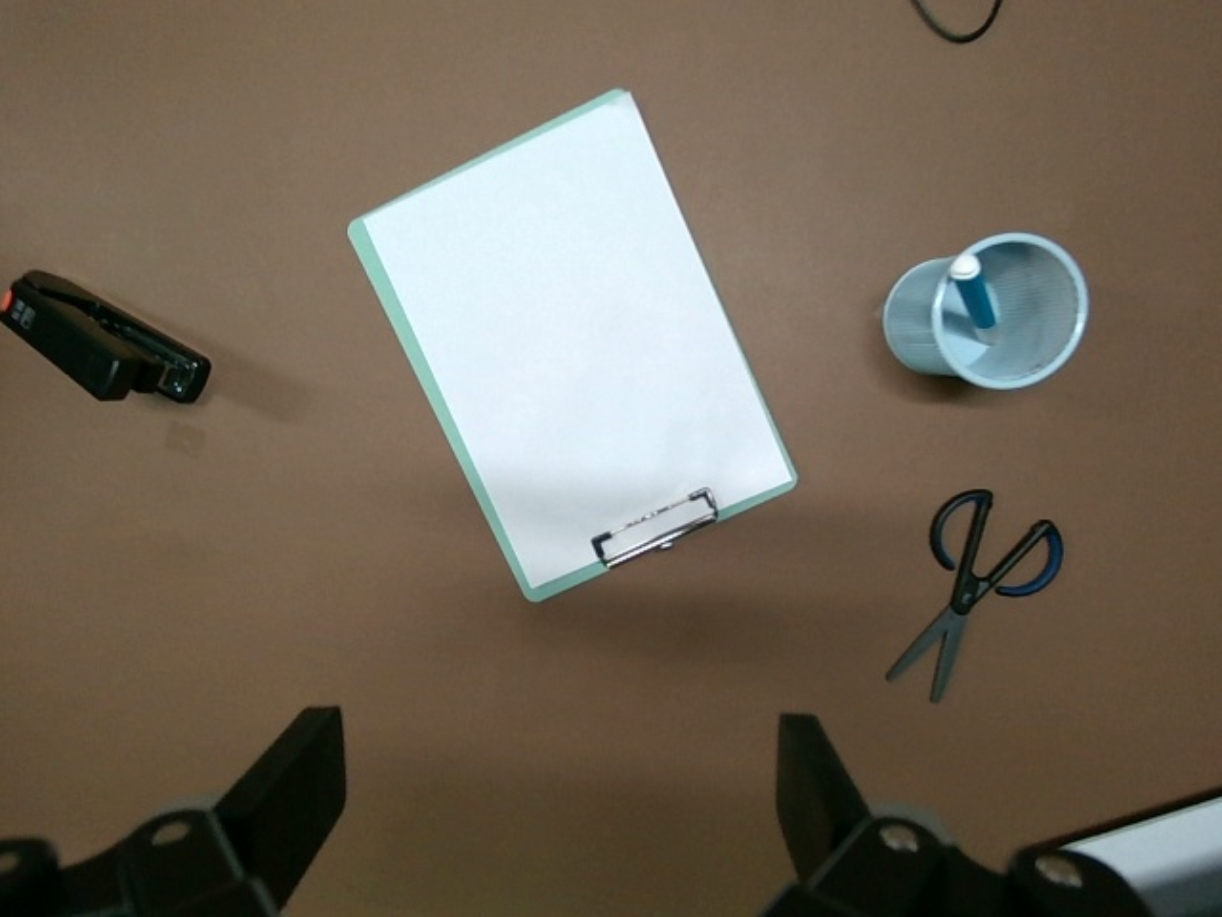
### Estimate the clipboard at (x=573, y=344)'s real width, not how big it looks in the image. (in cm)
22.1

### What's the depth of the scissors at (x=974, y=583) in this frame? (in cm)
54.1

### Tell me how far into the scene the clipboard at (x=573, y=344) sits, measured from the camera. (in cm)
53.3

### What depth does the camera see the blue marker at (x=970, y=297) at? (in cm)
44.2

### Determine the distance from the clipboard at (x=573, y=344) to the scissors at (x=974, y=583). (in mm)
342

